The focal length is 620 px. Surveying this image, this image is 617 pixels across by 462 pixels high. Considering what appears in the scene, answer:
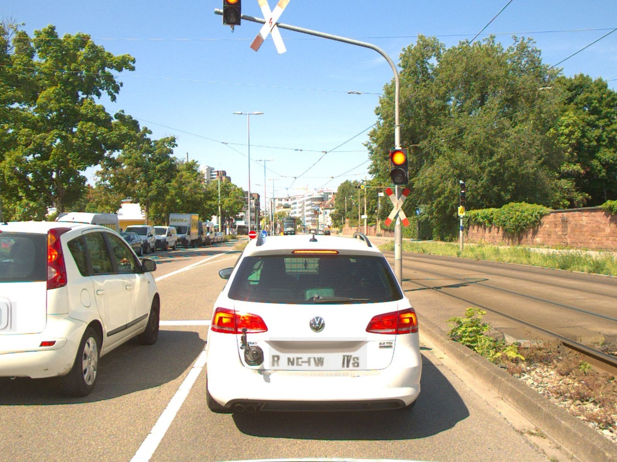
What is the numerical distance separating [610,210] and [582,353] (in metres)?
23.3

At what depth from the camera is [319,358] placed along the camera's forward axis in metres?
4.58

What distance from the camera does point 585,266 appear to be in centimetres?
1849

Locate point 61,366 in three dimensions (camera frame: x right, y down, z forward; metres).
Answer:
(-2.07, 1.09, 5.21)

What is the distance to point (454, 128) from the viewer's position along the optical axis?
176ft

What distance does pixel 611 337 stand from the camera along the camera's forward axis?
317 inches

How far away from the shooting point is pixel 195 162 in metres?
72.8

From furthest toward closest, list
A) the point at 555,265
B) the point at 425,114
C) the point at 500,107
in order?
the point at 425,114, the point at 500,107, the point at 555,265

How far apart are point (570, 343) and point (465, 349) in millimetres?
1457

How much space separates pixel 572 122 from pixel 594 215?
48982mm

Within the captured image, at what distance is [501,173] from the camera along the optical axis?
169ft

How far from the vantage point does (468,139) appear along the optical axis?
1967 inches

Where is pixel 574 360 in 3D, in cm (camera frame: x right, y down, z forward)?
(297, 137, 698)

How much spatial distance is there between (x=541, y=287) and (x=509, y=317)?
15.7ft

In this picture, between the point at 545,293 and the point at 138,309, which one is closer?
the point at 138,309

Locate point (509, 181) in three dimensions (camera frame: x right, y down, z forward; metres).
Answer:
(16.58, -3.90, 51.43)

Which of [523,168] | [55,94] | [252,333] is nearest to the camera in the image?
[252,333]

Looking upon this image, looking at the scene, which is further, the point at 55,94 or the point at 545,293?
the point at 55,94

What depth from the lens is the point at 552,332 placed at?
325 inches

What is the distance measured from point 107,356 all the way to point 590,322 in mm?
6470

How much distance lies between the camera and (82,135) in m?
31.5

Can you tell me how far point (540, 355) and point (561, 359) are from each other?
238mm

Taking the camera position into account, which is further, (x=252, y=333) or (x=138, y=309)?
(x=138, y=309)
